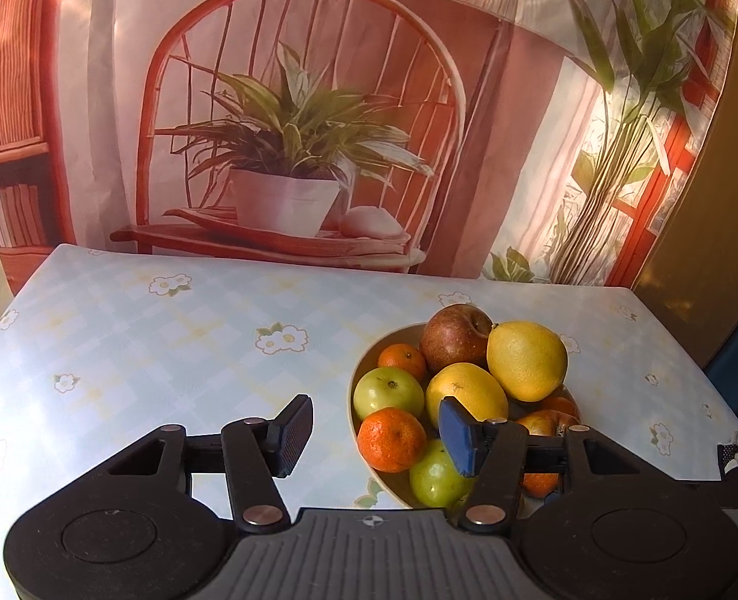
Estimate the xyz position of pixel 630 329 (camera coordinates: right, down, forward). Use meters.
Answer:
(0.379, 0.040, 0.453)

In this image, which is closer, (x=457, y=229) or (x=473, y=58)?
(x=473, y=58)

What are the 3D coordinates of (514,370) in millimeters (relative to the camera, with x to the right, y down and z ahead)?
(98, 47, 239)

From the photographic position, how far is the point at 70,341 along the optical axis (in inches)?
10.12

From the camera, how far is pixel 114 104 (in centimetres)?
34.0

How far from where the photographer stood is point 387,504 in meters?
0.219

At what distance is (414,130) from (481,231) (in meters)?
0.203

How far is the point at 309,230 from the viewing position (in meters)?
0.495

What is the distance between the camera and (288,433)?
9.9 cm

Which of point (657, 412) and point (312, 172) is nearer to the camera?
point (657, 412)

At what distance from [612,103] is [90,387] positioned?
724 millimetres

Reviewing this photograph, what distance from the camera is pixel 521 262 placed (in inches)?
24.08

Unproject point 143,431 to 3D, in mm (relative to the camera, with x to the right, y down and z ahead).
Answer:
(-158, 90, 219)

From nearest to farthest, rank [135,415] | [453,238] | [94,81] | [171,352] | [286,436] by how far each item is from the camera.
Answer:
1. [286,436]
2. [135,415]
3. [171,352]
4. [94,81]
5. [453,238]

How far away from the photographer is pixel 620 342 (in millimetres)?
422

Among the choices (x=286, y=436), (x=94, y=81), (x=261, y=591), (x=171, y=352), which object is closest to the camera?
(x=261, y=591)

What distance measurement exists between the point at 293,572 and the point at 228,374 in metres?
0.253

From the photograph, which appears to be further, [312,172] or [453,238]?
[453,238]

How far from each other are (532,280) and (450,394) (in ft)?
1.567

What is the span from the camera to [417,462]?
0.676ft

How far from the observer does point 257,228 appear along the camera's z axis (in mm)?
488

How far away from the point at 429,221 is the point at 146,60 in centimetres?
43.5

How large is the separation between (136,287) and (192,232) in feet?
0.559
